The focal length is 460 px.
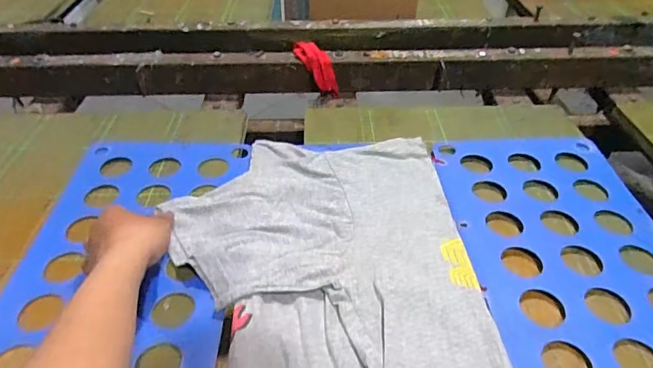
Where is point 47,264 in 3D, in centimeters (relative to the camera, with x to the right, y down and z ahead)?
(-28.7, 8.3, 47.5)

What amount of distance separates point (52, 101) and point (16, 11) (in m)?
0.428

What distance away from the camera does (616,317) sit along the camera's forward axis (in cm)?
42.4

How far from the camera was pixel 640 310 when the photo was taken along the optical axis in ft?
1.407

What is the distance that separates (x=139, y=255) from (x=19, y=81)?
54.3 cm

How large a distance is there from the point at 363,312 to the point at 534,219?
242 mm

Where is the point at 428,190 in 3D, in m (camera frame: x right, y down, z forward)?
(0.119, 0.007, 0.538)

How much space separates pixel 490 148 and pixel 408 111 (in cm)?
13.9

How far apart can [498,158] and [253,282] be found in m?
0.359

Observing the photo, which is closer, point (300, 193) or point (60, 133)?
point (300, 193)

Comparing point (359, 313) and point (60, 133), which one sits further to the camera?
point (60, 133)

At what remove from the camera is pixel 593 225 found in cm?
51.2

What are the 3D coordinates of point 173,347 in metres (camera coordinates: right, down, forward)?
(-0.135, 0.144, 0.407)

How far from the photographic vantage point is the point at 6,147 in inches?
24.39

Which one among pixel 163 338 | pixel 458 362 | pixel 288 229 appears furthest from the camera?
pixel 288 229

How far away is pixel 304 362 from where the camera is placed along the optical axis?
372mm

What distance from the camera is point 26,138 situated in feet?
2.095

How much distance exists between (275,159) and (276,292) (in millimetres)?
200

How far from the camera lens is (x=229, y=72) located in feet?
2.484

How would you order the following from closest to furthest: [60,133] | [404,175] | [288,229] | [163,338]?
1. [163,338]
2. [288,229]
3. [404,175]
4. [60,133]

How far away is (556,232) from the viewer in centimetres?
50.1

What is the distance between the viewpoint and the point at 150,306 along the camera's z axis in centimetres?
43.5

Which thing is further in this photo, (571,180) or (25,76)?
(25,76)
